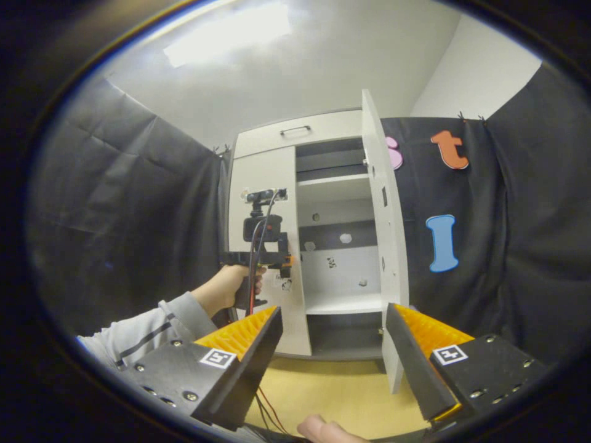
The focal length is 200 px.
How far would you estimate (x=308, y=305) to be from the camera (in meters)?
0.615

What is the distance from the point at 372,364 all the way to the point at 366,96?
954 mm

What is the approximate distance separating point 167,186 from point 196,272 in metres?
0.598

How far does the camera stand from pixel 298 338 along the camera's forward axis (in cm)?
52.9

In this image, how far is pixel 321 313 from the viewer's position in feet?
1.748

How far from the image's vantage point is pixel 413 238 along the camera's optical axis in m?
0.798

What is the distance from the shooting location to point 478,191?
0.667 m

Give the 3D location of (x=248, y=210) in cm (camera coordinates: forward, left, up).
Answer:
(64.2, 15.7, 4.0)

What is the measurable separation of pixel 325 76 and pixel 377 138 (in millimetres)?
2166

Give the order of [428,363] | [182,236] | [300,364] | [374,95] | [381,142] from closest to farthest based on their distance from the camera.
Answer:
[428,363] < [381,142] < [300,364] < [182,236] < [374,95]

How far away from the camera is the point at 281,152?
2.156 feet

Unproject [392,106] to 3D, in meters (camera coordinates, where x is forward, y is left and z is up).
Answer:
(2.050, -1.234, 1.835)

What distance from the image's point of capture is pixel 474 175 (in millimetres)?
682

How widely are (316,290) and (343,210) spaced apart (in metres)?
0.428

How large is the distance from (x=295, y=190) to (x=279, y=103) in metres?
2.147

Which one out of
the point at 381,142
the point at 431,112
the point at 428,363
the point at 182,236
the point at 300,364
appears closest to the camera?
the point at 428,363

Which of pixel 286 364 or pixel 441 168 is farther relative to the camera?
pixel 441 168

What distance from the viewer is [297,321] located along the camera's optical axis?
1.763 feet

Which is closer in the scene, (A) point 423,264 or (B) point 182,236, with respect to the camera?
(A) point 423,264

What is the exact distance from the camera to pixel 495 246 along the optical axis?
587 mm

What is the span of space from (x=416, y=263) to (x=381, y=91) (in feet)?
7.832

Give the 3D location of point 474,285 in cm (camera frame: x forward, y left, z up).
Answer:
(62.4, -86.8, -36.5)

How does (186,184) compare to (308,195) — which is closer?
(308,195)
